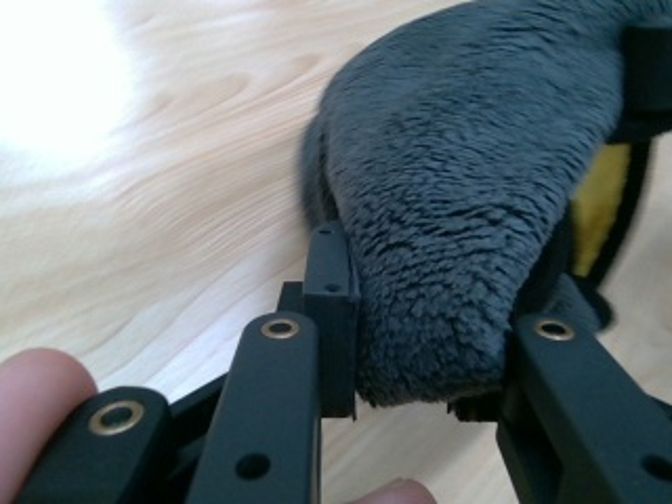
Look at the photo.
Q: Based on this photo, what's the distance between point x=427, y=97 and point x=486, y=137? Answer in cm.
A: 1.6
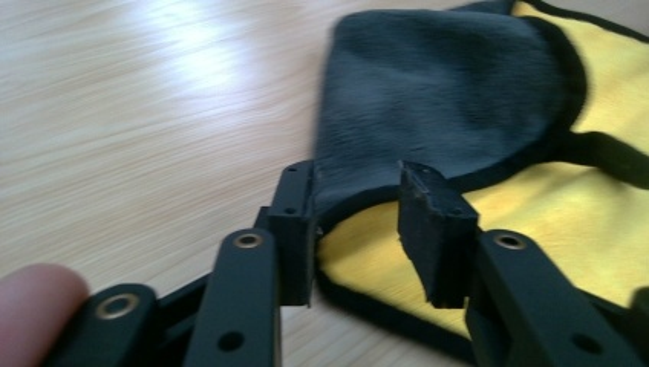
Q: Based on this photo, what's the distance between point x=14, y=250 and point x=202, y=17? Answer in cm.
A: 19.1
